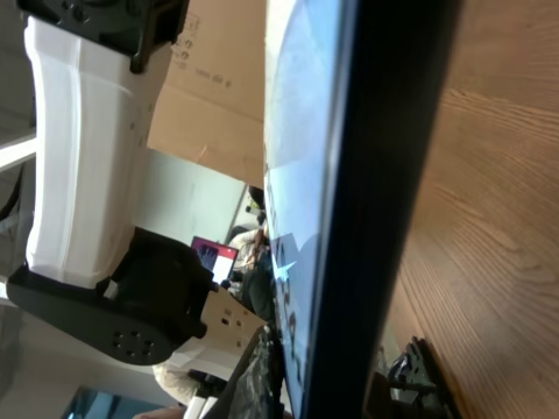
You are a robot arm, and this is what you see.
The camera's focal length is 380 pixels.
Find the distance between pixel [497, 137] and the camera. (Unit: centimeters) 56.0 centimeters, roughly.
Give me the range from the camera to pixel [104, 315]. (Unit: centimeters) 28.6 centimeters.
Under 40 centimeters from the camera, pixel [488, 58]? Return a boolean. False
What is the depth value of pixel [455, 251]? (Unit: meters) Looks like 0.572 meters.
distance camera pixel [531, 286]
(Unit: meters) Somewhere near 0.411 meters.
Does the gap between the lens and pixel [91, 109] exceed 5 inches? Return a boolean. True
